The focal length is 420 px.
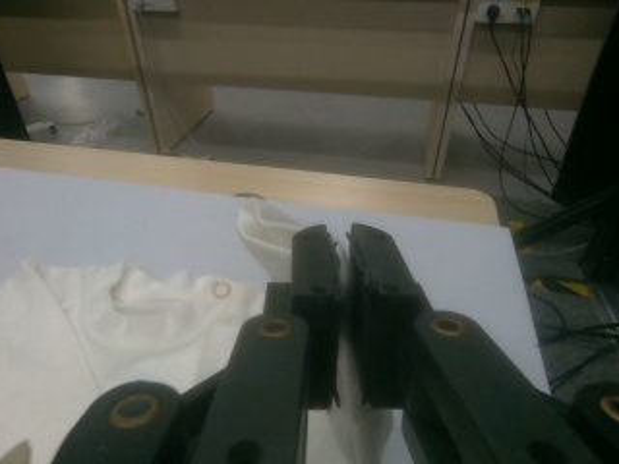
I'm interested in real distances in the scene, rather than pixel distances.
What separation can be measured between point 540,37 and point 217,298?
1501 mm

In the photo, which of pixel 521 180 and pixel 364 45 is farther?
pixel 521 180

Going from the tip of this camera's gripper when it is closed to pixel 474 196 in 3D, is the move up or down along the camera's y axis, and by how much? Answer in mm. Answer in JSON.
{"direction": "up", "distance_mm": 44}

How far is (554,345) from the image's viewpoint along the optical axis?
42.37 inches

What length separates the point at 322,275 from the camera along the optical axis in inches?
3.27

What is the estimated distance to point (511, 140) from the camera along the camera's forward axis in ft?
6.54

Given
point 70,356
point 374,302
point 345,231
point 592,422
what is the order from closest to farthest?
point 592,422 → point 374,302 → point 70,356 → point 345,231

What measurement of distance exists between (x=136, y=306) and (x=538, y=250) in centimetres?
138.4

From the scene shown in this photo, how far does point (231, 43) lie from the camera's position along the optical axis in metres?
1.59

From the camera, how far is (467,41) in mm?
1416

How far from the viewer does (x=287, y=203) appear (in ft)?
1.30

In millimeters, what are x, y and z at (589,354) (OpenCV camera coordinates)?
(698, 307, 1055)

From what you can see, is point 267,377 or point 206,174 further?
point 206,174

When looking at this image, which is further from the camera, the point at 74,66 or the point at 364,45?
the point at 74,66

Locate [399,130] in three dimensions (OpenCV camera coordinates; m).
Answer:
(0.463, -0.524, 2.181)

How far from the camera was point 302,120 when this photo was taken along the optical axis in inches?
89.41

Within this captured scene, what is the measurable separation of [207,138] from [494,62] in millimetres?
1329

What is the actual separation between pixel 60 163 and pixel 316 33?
124.3cm

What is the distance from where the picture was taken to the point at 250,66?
5.357 ft

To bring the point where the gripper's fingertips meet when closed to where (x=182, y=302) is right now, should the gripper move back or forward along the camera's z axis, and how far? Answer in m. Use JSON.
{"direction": "forward", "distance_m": 0.162}

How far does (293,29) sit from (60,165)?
1.24 metres

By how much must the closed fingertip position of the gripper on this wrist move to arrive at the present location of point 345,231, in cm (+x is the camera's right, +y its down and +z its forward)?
(2.4, -0.8, 25.1)

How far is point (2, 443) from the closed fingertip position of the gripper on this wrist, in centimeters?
22.0

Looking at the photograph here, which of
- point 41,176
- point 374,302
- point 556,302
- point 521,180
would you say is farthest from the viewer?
point 521,180

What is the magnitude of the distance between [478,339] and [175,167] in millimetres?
476

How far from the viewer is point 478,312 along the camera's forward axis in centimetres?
28.9

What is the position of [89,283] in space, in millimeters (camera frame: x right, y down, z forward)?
(-157, 37, 297)
